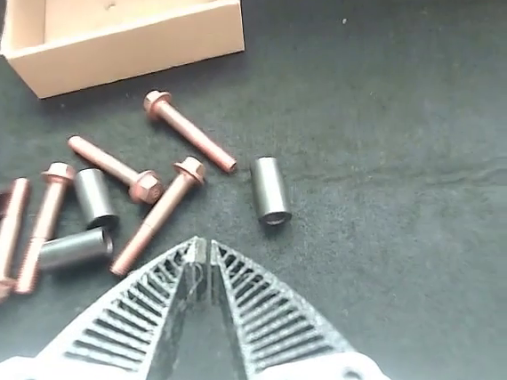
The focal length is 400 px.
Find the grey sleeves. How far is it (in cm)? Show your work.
Pixel: (269, 190)
Edge pixels: (262, 156), (276, 225)
Size in pixels = √((276 - 262)² + (225 - 156)²) = 70 px
Real size ≈ 4.0 cm
Distance from the camera = focal length × real size / size in pixels = 400 × 4.0 / 70 = 22.9 cm
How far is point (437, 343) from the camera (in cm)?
18.7
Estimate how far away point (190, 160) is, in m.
0.237
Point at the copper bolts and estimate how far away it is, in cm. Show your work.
Pixel: (194, 135)
Edge pixels: (147, 94), (225, 171)
Size in pixels = √((225 - 147)² + (171 - 94)²) = 110 px
Real size ≈ 7.2 cm
Distance from the camera = focal length × real size / size in pixels = 400 × 7.2 / 110 = 26.2 cm
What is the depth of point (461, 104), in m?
0.248
